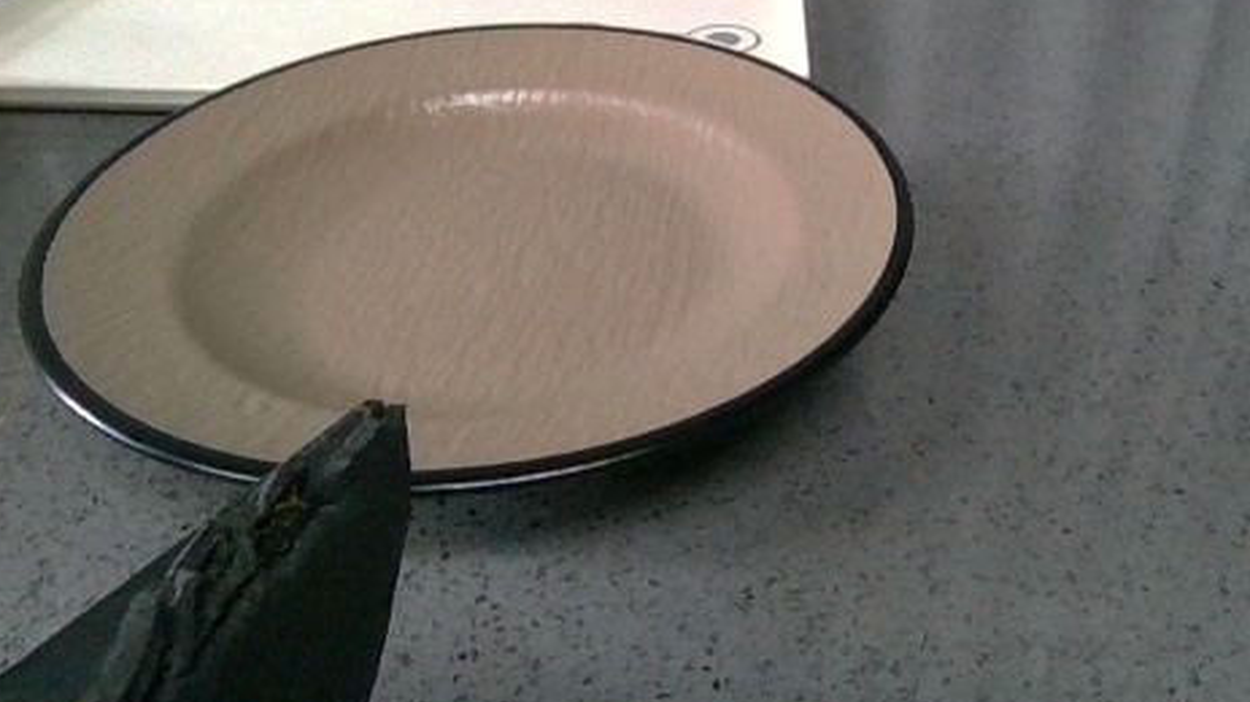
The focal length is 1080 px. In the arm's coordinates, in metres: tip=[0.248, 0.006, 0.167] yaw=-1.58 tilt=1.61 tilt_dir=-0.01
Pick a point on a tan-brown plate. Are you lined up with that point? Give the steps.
Tan-brown plate: pixel (562, 241)
Where the gripper would land if lowered straight down: below the picture
Offset right in the picture ≈ -0.063 m
Offset up in the picture ≈ 0.199 m
Picture right, in the arm's axes = (cos(yaw), sin(yaw)) = (cos(-1.58), sin(-1.58)) = (-0.009, -1.000)
Picture up, in the arm's axes = (-sin(yaw), cos(yaw)) = (1.000, -0.009)
Move = offset right × picture right + offset up × picture up = -0.063 × (-0.009, -1.000) + 0.199 × (1.000, -0.009) = (0.200, 0.061) m
Target = tip + move = (0.248, 0.006) + (0.200, 0.061) = (0.448, 0.067) m
Length of the move = √(0.200² + 0.061²) = 0.209 m
Lined up (within 0.02 m)? 0.209 ≥ 0.02, so no
